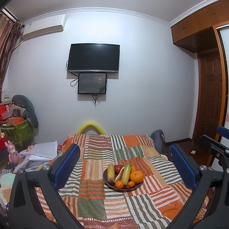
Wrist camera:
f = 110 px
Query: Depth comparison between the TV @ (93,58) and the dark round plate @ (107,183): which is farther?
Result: the TV
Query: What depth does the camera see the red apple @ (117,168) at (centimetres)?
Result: 49.6 centimetres
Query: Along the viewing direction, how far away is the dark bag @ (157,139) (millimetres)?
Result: 1566 millimetres
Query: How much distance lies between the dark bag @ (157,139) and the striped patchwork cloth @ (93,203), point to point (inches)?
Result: 57.8 inches
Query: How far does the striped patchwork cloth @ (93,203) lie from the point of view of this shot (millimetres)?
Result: 311 millimetres
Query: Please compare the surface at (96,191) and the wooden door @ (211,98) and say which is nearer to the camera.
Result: the surface at (96,191)
